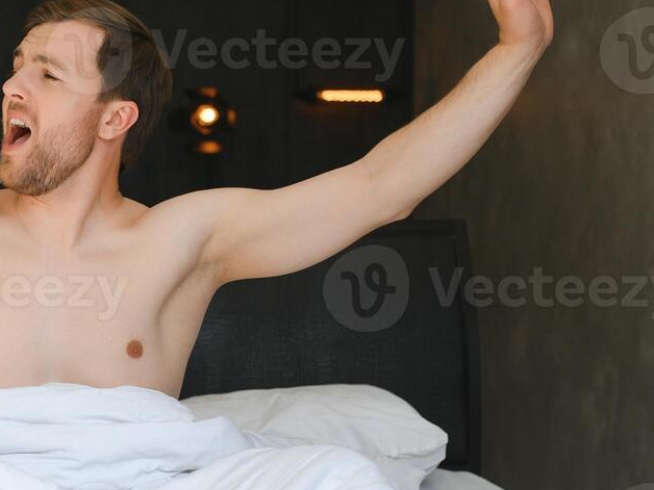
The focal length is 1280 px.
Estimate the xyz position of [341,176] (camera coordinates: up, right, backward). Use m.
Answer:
(0.09, 0.02, -1.78)

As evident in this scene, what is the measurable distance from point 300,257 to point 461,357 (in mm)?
1032

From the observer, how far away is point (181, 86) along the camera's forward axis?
5.12m

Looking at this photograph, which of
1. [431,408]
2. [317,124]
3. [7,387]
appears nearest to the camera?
[7,387]

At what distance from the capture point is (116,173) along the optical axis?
193 centimetres

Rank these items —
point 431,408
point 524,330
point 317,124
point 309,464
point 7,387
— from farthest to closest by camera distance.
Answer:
point 317,124
point 524,330
point 431,408
point 7,387
point 309,464

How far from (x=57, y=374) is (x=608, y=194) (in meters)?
2.24

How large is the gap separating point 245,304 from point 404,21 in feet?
9.27

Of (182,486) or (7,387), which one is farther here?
(7,387)

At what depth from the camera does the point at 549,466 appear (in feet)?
13.0

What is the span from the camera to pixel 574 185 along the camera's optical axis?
388 centimetres

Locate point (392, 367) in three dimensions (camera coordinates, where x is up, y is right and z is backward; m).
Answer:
(-0.26, 0.14, -2.75)

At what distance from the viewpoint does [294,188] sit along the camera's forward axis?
5.96 ft

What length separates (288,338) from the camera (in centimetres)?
272

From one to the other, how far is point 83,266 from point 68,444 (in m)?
0.40

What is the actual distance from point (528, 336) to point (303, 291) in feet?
5.22

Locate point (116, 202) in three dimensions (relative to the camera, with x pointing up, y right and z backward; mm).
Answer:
(65, -317, -1920)

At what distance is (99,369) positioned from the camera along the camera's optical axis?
1743mm

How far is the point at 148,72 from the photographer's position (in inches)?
75.9

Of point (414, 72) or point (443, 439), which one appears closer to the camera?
point (443, 439)

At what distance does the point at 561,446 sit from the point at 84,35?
2.46 meters

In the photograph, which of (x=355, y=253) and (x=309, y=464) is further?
(x=355, y=253)

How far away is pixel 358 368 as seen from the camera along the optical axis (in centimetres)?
274
